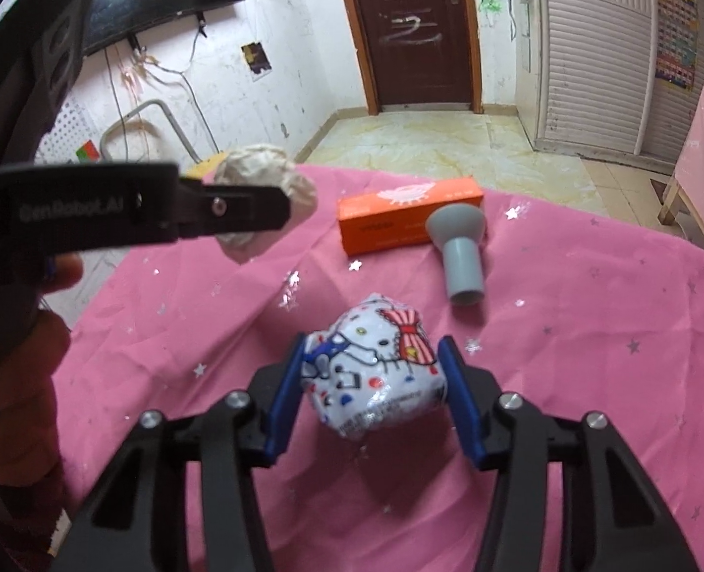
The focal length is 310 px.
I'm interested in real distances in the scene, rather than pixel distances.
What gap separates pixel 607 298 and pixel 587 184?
163.4 centimetres

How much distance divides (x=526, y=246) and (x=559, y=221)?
38 millimetres

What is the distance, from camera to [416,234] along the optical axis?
0.178 metres

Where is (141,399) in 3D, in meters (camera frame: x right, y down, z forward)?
(-0.140, 0.077, 0.156)

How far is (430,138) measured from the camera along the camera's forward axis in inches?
68.96

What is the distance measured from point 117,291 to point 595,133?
2.120m

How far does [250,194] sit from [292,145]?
6.204 ft

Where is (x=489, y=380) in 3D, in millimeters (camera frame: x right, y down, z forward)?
(42, 30, 84)

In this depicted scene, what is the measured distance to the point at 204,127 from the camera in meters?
1.079

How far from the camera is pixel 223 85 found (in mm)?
1111

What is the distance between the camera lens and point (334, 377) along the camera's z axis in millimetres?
97

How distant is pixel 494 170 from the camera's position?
4.675 feet

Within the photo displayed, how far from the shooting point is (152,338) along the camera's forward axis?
187mm

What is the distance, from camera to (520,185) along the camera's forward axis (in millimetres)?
1305

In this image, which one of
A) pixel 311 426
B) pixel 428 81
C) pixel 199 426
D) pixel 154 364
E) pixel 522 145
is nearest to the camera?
pixel 199 426

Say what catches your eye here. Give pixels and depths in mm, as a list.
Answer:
- orange box (403, 216): 175 mm
- grey funnel (460, 250): 148 mm
- cartoon-printed wrapper ball (376, 364): 97 mm

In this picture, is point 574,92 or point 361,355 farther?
point 574,92

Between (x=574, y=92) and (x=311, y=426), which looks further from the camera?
(x=574, y=92)
